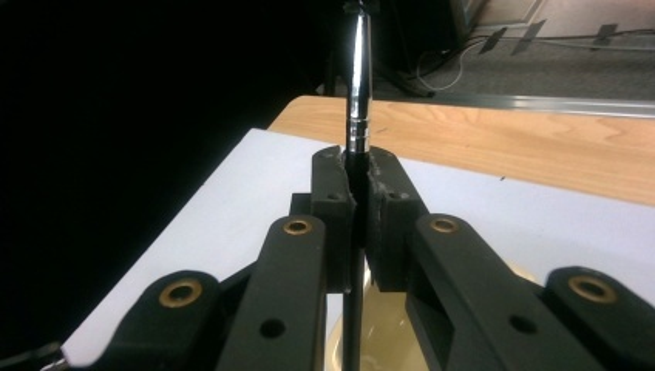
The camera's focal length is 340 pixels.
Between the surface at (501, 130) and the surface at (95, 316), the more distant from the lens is the surface at (95, 316).
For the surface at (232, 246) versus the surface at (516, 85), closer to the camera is the surface at (232, 246).
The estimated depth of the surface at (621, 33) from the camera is 117 centimetres.
